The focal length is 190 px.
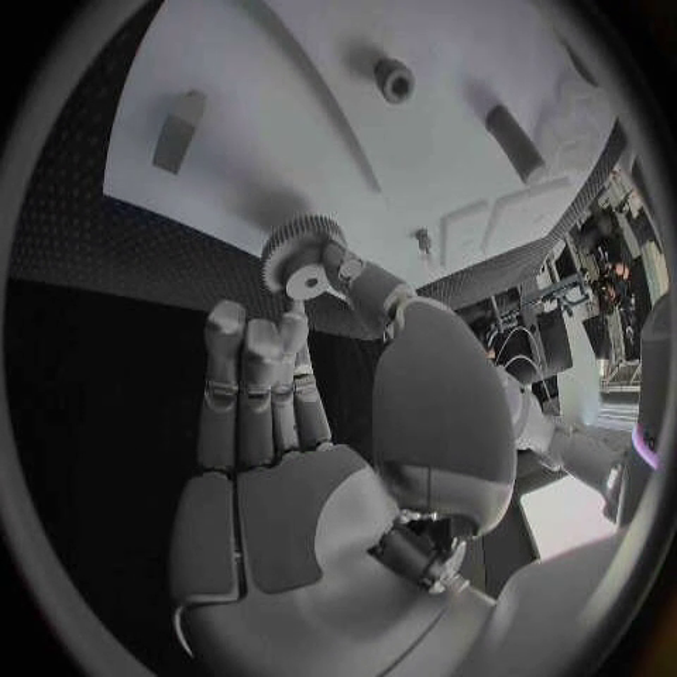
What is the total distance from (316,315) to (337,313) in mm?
46

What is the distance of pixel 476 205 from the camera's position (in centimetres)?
13.6

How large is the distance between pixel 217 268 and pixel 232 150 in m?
0.109

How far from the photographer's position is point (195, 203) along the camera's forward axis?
0.297 feet

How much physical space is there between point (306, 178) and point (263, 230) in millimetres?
50

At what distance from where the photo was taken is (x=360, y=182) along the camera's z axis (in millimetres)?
112

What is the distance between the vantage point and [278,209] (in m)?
0.118

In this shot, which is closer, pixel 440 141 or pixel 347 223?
pixel 440 141

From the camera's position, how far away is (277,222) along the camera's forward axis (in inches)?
5.07

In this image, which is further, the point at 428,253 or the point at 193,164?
the point at 428,253

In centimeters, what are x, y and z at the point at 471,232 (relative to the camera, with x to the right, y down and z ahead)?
(15.7, -9.6, 16.9)

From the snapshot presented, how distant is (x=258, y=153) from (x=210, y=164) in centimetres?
2.7

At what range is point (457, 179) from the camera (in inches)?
4.33

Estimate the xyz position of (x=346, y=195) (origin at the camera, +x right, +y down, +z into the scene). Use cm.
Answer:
(1.0, -8.1, 12.0)

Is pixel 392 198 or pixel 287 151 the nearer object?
pixel 287 151

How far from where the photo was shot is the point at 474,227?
16.2cm

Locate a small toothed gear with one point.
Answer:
(301,257)

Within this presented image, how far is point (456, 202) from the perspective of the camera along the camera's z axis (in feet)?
0.443
